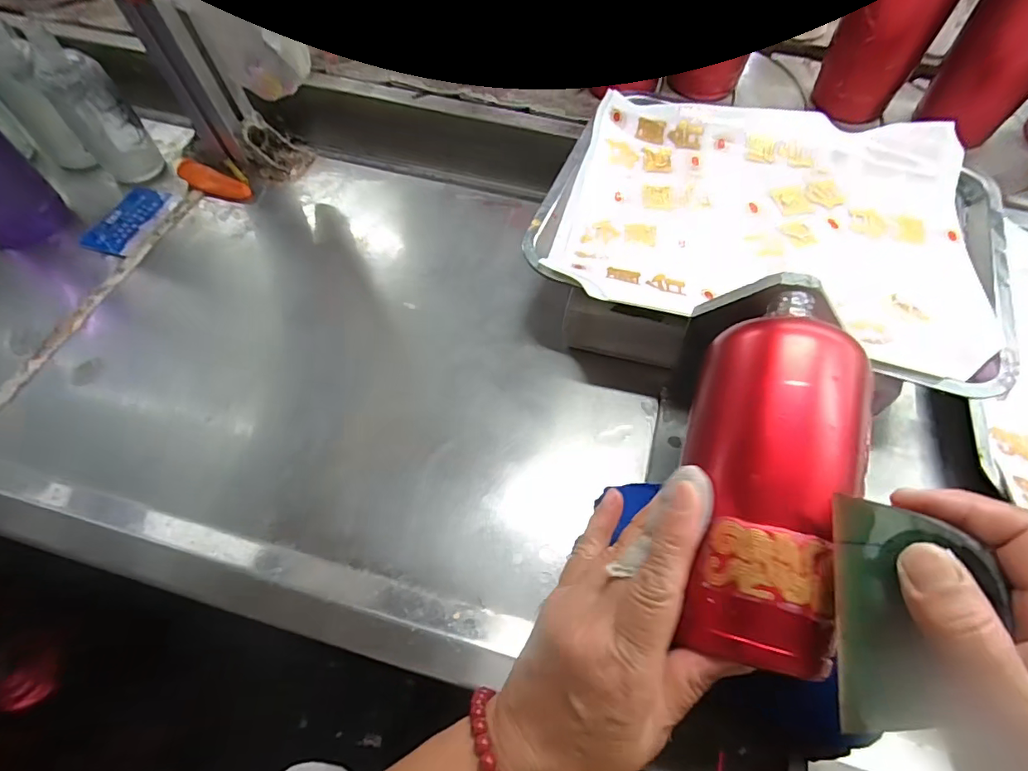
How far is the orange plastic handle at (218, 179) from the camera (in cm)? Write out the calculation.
Edge pixels: (176, 168), (253, 198)
Physical size ~ 8.2 cm
Size in pixels = sqrt((253 - 176)**2 + (198 - 168)**2) = 83 px
Focal length ~ 500 px
Depth = focal length * physical size / size in pixels = 500 * 8.2 / 83 = 49.4 cm
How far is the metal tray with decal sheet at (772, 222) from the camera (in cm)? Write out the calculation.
Edge pixels: (523, 234), (1018, 361)
Physical size ~ 40.9 cm
Size in pixels = sqrt((1018 - 523)**2 + (361 - 234)**2) = 511 px
Depth = focal length * physical size / size in pixels = 500 * 40.9 / 511 = 40.0 cm
